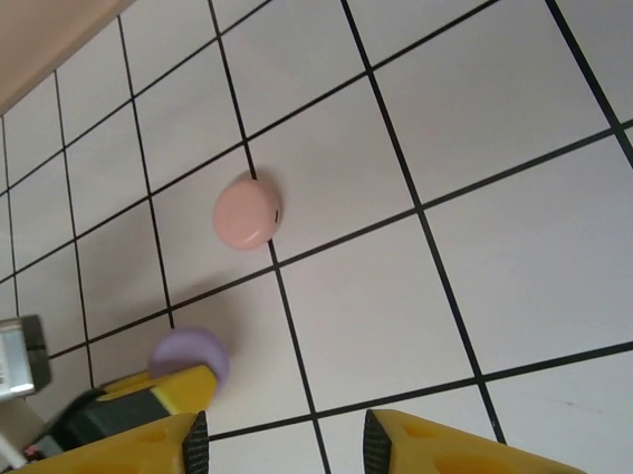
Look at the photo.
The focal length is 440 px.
Hey, how wide's the round pale pink disc located at (247, 211)? In inches, please.
1.9 in
